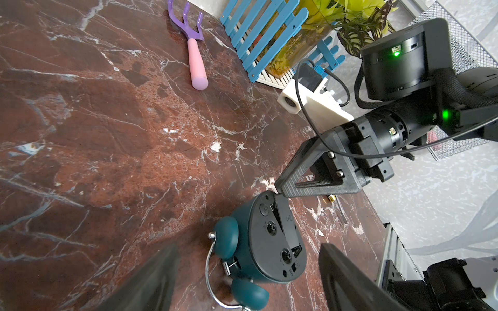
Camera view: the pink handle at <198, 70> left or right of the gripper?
left

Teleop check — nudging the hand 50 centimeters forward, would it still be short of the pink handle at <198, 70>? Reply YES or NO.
NO

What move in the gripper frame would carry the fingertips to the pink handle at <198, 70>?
left by 7.9 centimeters, then up by 7.4 centimeters, then forward by 24.2 centimeters

